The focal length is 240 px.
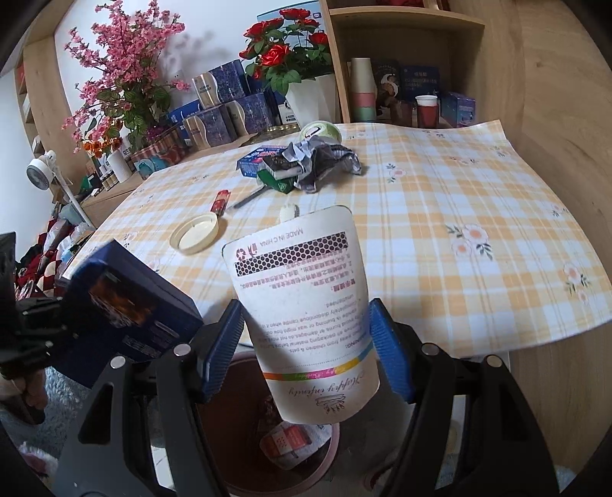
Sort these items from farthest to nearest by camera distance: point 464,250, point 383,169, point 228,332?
point 383,169 → point 464,250 → point 228,332

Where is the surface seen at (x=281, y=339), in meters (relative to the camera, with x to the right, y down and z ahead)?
(-0.012, 0.044, 0.104)

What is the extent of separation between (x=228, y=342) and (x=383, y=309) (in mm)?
72

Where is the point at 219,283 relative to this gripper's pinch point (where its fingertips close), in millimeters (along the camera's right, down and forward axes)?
(-108, 10, 144)

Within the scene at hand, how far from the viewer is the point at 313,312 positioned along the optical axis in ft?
0.33

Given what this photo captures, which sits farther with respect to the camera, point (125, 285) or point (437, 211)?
point (437, 211)

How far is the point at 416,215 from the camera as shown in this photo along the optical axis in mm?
290

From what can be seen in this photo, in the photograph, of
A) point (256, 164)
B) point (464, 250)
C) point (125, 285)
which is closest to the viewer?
point (125, 285)

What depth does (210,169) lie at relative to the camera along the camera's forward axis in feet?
1.92

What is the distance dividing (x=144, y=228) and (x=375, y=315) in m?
0.52

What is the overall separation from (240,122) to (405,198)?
79.2cm

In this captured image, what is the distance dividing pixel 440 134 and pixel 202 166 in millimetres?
668

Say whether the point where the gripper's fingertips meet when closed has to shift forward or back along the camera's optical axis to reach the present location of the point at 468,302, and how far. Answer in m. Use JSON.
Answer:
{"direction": "forward", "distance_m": 0.057}

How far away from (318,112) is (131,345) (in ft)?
2.20

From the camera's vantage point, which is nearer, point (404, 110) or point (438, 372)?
point (438, 372)

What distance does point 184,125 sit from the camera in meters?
0.83

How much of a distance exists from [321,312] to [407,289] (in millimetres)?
149

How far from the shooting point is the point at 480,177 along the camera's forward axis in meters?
0.33

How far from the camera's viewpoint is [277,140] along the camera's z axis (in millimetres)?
623

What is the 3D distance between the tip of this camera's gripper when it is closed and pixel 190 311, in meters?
0.14

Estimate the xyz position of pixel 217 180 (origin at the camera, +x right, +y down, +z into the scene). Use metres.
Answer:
(-0.208, -0.153, 0.512)

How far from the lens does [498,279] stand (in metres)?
0.19

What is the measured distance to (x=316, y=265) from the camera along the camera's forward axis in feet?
0.33

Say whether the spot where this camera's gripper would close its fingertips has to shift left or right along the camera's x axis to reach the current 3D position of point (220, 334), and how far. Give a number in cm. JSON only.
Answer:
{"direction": "left", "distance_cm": 3.6}

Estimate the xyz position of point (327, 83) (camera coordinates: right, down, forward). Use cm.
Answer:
(5.6, -44.3, 53.3)

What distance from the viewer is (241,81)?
2.321 ft

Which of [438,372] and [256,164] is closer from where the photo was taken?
[438,372]
